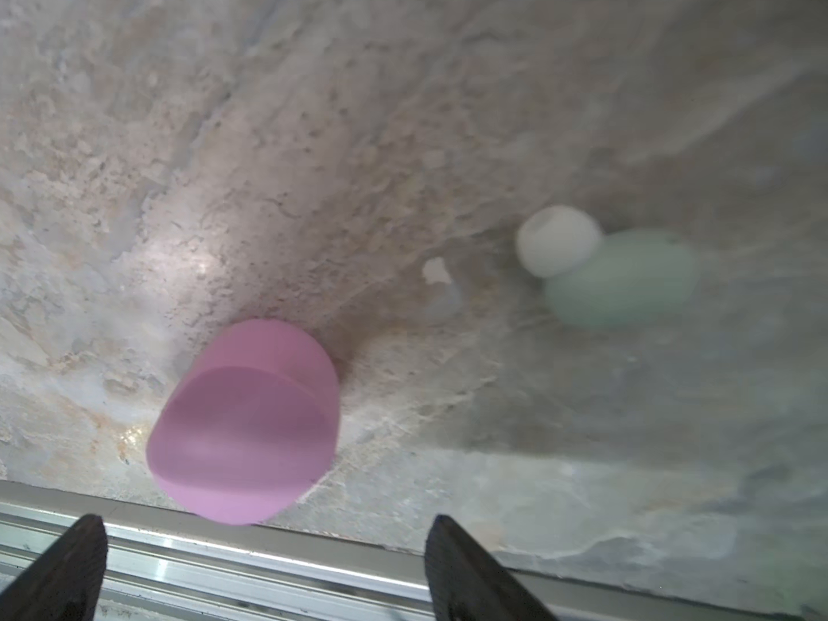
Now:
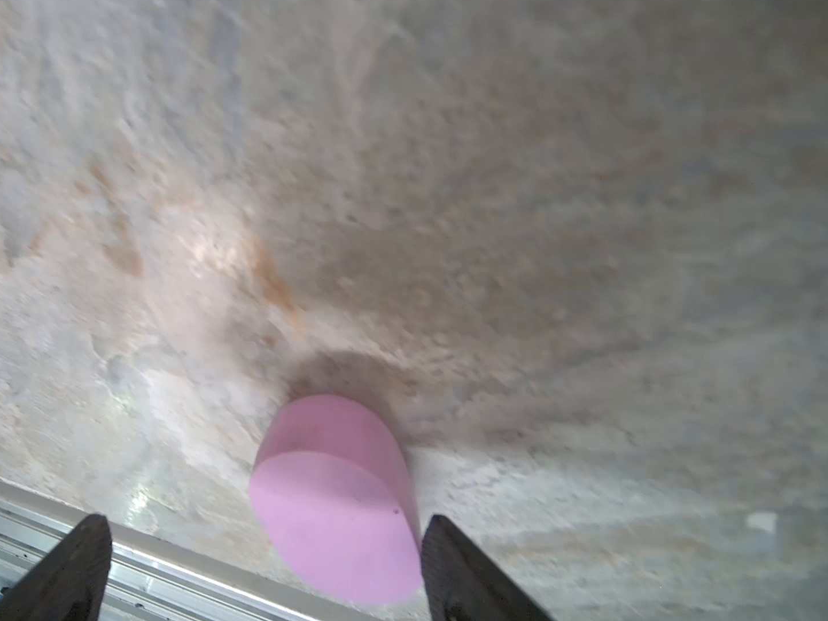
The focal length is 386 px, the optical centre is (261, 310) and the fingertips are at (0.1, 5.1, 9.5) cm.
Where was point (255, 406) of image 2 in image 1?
out of view
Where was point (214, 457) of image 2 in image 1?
[2, 363]
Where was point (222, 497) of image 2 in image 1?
[32, 410]
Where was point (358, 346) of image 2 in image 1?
[33, 183]
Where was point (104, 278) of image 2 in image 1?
out of view
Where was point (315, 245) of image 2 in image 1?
out of view
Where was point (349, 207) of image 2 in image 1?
out of view
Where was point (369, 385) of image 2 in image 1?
[65, 226]
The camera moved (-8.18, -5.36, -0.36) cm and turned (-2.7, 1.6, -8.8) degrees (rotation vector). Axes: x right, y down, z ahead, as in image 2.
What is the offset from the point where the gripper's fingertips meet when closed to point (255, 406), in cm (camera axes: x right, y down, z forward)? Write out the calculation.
Match in image 1: out of view, so can't triangulate
Estimated depth ≈ 12.2 cm
Right of the camera ≈ -0.2 cm
Down from the camera ≈ 2.8 cm
Offset = (right, down, depth) - fingertips = (-0.2, 2.8, 12.2) - (0.1, 5.1, 9.5) = (-0.3, -2.3, 2.7) cm
Would closing now pinch that exact spot? no
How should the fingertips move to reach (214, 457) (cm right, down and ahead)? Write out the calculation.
Match in image 1: (2, 363)
Lens distortion: small
Without the rotation = (2, 363) rotated by (2.7, -1.6, 8.8) degrees = (-17, 304)
Disparity in x = -17 - 214 = -231 px
Pixels from centre = -17 - 261 = -278 px
Depth = (focal length * move right - pixels from centre * move ahead) / disparity = (386 * (-8.18) - (-278) * (-0.36)) / (-231) = (-3157.48 - 100.08) / (-231) = -3257.56 / (-231) = 14.1 cm
Right of the camera ≈ -1.7 cm
Down from the camera ≈ 5.0 cm
Offset = (right, down, depth) - fingertips = (-1.7, 5.0, 14.1) - (0.1, 5.1, 9.5) = (-1.8, -0.1, 4.6) cm
Would closing now pinch that exact spot? no
